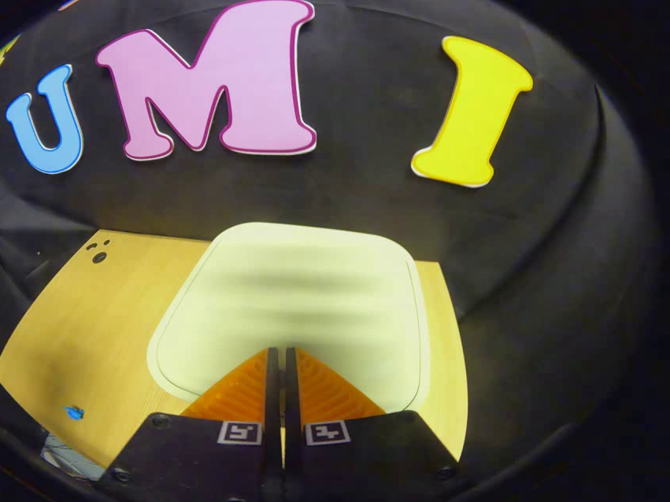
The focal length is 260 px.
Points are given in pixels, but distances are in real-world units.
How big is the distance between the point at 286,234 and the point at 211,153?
23.7 cm

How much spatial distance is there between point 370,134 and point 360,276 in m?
0.241

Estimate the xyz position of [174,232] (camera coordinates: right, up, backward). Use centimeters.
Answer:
(-40.9, 5.5, -56.1)

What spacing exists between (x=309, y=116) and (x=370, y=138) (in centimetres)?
9.4

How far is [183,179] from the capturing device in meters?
0.393

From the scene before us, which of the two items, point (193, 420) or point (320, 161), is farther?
point (320, 161)

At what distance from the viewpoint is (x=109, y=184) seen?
0.384 m

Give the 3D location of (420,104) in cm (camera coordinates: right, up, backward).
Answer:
(13.1, 22.3, -28.3)

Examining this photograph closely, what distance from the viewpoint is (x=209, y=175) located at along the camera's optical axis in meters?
0.392

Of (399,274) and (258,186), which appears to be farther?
(258,186)

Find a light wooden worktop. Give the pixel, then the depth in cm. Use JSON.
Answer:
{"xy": [106, 327], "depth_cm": 34.8}

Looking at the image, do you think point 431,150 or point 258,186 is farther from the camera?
point 258,186

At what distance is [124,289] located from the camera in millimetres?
444

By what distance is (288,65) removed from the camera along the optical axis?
239 millimetres

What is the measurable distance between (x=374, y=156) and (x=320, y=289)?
261mm

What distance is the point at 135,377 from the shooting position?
0.944 feet

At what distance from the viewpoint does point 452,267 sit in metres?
0.619

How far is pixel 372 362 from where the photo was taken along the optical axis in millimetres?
159
